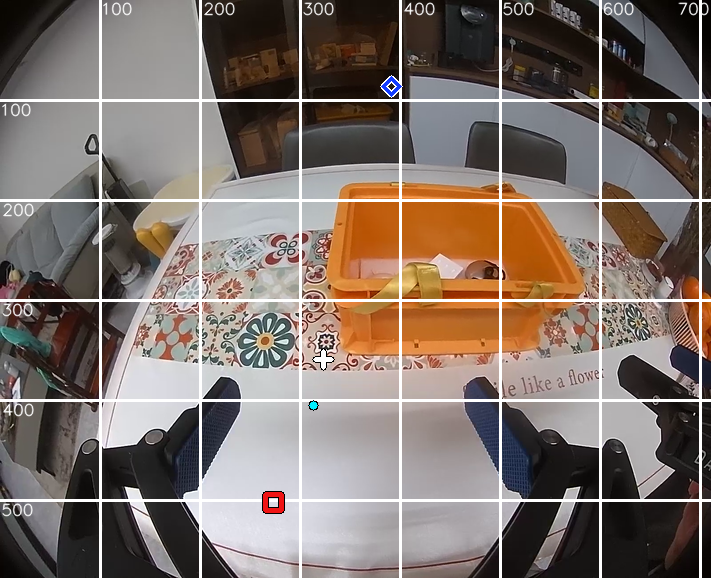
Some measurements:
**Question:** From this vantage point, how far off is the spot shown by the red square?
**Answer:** Close to 0.253 m.

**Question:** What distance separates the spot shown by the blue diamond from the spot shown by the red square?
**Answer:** Estimated: 1.862 m.

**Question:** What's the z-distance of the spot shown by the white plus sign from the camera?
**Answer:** 0.368 m from the camera.

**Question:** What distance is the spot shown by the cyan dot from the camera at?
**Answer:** I'd estimate 0.329 m.

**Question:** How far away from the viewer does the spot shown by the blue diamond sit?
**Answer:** It's 1.250 m away.

